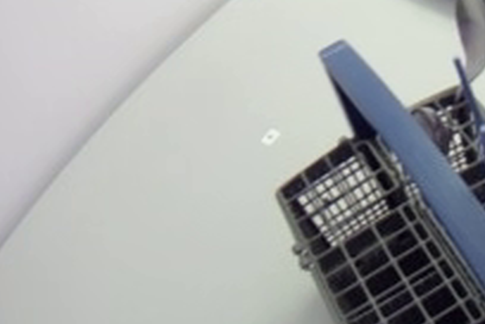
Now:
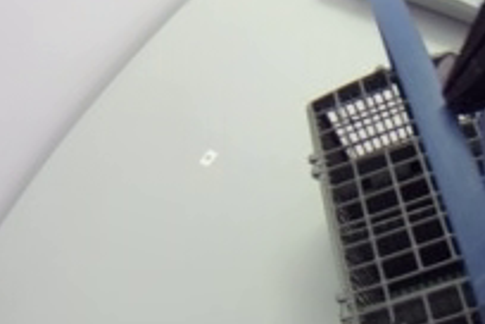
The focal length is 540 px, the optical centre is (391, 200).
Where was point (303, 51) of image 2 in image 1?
[370, 38]
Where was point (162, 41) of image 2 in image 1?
[225, 17]
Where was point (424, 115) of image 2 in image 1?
moved
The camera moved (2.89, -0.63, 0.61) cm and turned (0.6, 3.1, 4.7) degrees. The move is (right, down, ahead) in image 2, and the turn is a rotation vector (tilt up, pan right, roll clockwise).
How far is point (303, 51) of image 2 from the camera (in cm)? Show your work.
In image 1: (370, 38)
Lens distortion: too large to triangulate
Depth by eye ≈ 59.2 cm
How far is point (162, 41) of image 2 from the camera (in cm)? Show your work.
In image 1: (225, 17)
Lens distortion: too large to triangulate
Depth by eye ≈ 68.2 cm
